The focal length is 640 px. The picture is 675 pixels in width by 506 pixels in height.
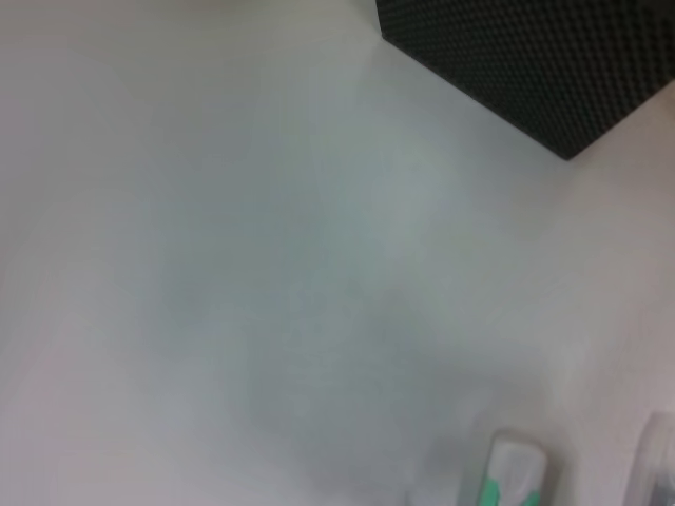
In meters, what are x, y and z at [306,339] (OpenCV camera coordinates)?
(-0.012, 0.027, 0.203)

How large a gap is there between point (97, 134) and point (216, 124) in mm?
41

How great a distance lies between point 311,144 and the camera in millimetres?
205

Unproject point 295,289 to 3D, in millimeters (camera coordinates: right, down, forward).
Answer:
(-16, 11, 204)

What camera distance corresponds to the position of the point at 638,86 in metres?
0.126

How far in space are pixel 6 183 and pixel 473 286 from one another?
15.8 cm

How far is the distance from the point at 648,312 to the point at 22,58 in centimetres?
21.7

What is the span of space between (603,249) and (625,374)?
38 millimetres

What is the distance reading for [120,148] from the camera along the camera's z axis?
0.698 ft

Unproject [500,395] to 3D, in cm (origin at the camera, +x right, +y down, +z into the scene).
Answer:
(4.8, 4.3, 19.6)

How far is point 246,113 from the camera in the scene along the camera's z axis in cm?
20.8

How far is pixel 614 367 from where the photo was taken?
19.2 cm

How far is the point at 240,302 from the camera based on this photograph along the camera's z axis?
20.7cm

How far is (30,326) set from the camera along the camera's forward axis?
0.215 meters

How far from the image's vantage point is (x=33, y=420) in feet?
0.703

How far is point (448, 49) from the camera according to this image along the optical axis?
17.3 cm

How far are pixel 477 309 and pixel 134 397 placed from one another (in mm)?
114

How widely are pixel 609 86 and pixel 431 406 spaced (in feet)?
0.354
